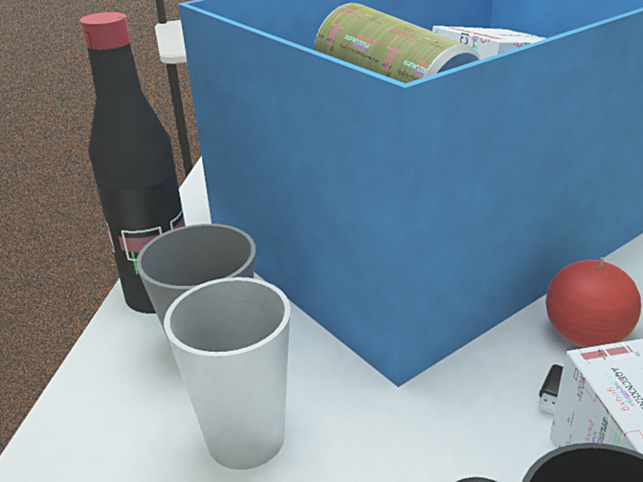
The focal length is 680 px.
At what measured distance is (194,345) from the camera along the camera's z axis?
425 mm

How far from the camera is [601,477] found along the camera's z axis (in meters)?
0.318

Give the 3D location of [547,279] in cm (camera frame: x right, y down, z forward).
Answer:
(18.6, 3.2, 55.6)

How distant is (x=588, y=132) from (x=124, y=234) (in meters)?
0.357

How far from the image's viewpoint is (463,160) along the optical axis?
16.62 inches

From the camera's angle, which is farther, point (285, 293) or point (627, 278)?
point (285, 293)

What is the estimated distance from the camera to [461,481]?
31.9cm

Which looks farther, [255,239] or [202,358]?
[255,239]

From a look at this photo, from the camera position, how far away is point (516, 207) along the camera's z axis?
48.1cm

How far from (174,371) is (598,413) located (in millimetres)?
294

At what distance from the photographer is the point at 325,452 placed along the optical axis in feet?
1.434

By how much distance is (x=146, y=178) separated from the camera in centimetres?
50.5

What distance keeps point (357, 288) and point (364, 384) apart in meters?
0.070

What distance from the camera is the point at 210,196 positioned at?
24.75 inches

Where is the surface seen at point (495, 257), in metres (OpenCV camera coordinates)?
(0.126, 0.012, 0.492)

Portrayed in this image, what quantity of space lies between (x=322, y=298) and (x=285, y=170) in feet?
0.336

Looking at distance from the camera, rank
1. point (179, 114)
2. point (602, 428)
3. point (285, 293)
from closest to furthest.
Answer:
point (602, 428), point (285, 293), point (179, 114)
